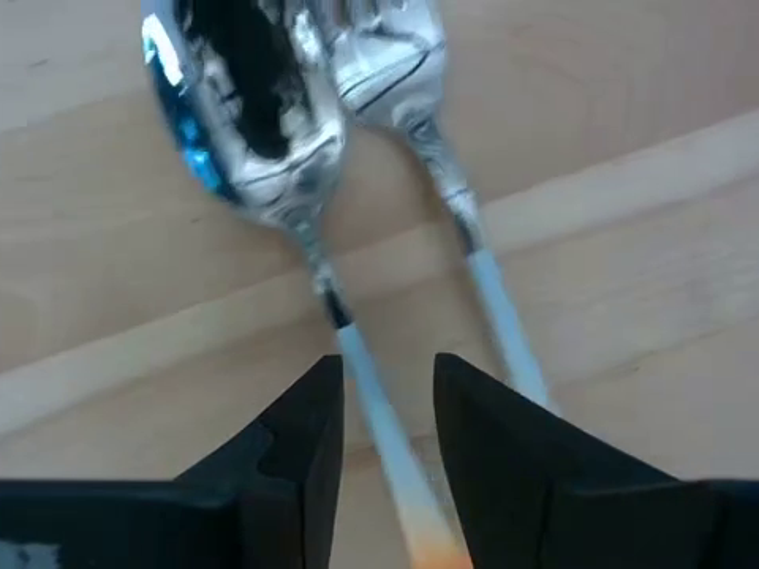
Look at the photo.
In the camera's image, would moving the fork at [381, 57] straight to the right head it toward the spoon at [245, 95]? No
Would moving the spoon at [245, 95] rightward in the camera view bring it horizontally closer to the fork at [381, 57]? Yes
